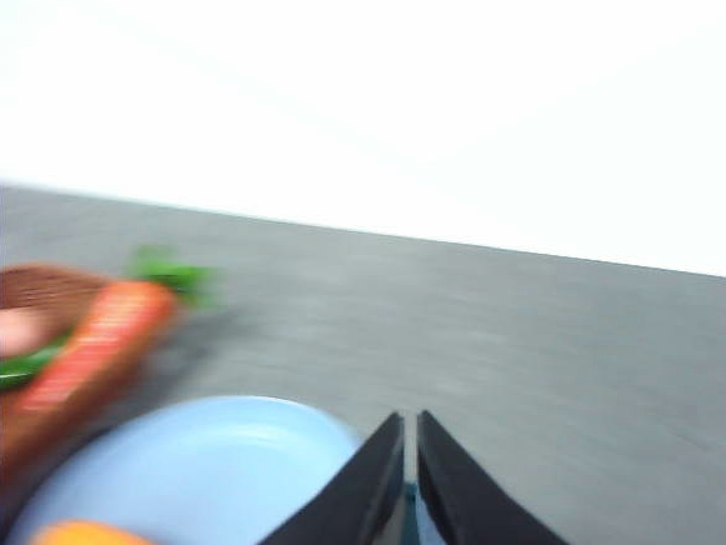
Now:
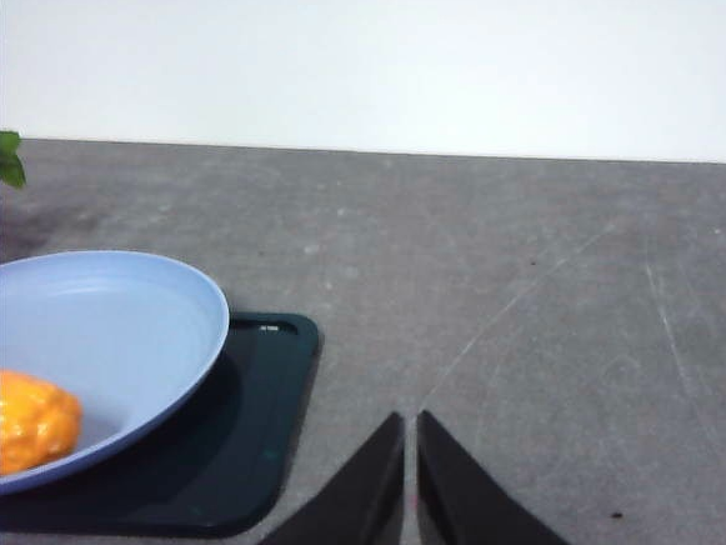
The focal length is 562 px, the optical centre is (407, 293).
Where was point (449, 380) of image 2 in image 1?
out of view
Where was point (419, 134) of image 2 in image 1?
[581, 241]
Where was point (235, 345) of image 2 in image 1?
hidden
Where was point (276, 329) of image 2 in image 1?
hidden
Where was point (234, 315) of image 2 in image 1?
hidden
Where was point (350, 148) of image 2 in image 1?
[507, 247]
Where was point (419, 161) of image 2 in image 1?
[578, 271]
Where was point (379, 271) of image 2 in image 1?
[534, 436]
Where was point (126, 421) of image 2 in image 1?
out of view
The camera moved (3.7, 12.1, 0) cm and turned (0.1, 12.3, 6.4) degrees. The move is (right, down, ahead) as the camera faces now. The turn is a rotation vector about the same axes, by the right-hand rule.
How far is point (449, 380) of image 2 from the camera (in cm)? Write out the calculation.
Match in image 1: out of view, so can't triangulate
Depth ≈ 33.4 cm
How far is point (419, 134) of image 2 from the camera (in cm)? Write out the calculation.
Match in image 1: (581, 241)
Lens distortion: small
With the camera's turn undone = (581, 241) rotated by (-0.1, -12.3, -6.4) degrees = (449, 232)
Parallax in y = 232 − 134 = 98 px
Pixels from centre = 232 − 293 = -61 px
Depth = (focal length × move down − pixels from centre × move ahead) / parallax = (562 × 12.1 − (-61) × 0) / 98 = (6800.2 − 0) / 98 = 6800.2 / 98 = 69.4 cm
